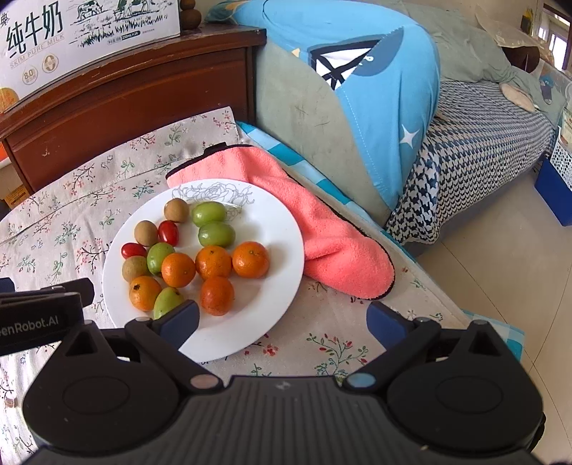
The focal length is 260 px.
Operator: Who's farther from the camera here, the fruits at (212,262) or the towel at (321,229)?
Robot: The towel
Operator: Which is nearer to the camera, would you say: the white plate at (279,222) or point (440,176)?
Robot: The white plate at (279,222)
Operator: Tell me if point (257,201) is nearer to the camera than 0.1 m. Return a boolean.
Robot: False
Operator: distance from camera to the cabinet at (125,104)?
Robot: 32.3 cm
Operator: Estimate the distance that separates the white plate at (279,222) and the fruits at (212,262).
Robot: 8.2 cm
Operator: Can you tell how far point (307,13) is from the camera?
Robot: 24.6 cm
